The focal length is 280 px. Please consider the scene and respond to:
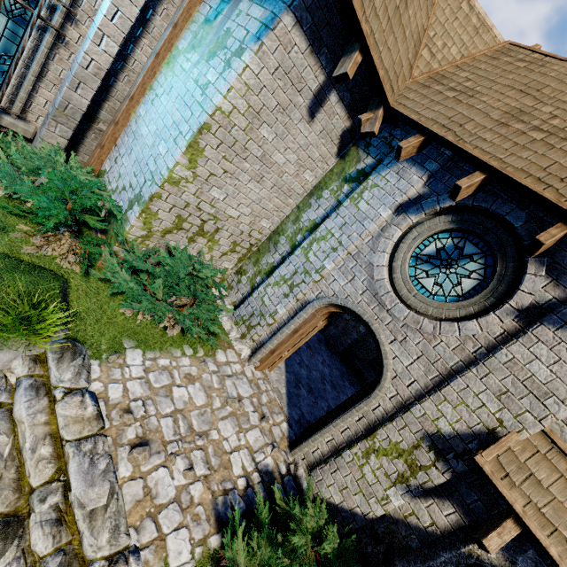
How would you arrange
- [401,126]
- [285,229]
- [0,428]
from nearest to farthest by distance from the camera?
[0,428] < [401,126] < [285,229]

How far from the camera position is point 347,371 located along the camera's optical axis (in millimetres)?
10742

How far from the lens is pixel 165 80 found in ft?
19.2

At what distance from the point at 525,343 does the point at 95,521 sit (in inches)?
231

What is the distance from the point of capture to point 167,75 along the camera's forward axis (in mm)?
5836

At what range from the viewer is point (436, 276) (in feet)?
16.7

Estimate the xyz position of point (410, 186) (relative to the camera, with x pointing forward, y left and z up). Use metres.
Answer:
(5.34, -2.39, 1.83)

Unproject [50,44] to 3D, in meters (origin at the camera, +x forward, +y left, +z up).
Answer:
(5.23, 4.29, 4.40)

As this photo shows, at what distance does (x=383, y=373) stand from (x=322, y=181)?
450 centimetres

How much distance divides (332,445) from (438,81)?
763cm

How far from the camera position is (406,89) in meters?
5.86

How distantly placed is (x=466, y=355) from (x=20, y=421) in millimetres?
6227

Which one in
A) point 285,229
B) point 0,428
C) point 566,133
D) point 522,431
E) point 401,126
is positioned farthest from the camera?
point 285,229

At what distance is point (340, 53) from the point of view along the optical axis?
4934 mm

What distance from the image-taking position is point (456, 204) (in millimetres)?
4895

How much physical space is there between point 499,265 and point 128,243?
21.8 feet

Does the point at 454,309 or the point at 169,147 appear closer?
the point at 454,309

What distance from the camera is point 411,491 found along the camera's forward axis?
4332mm

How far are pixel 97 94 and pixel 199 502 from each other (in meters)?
7.98

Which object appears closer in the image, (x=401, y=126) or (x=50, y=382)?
(x=50, y=382)

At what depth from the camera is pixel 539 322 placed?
3939mm

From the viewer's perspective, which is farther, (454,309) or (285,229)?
(285,229)

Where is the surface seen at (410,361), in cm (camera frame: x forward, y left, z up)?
(481, -216, -132)
